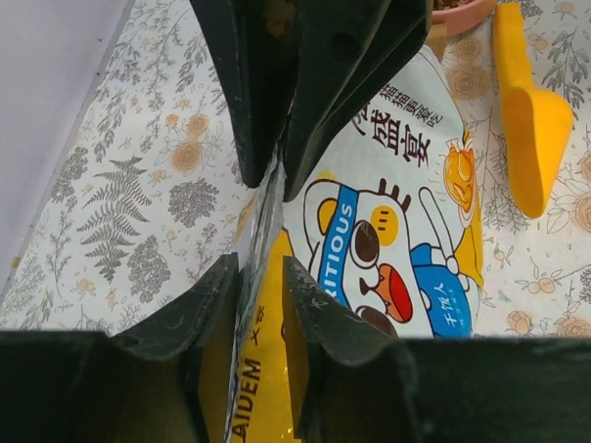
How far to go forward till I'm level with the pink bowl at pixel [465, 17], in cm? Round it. 32 cm
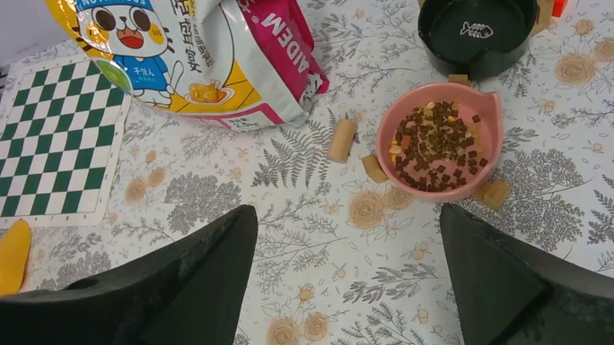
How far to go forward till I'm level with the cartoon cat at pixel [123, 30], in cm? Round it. 30 cm
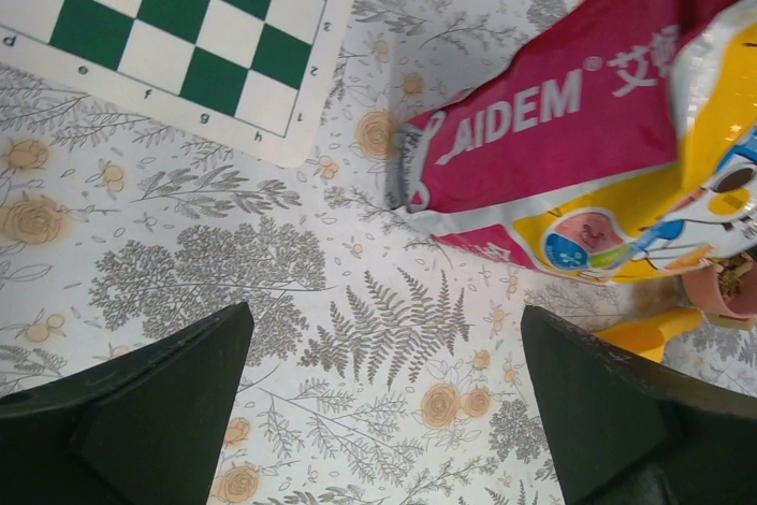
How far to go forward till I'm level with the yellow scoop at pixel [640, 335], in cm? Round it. 16 cm
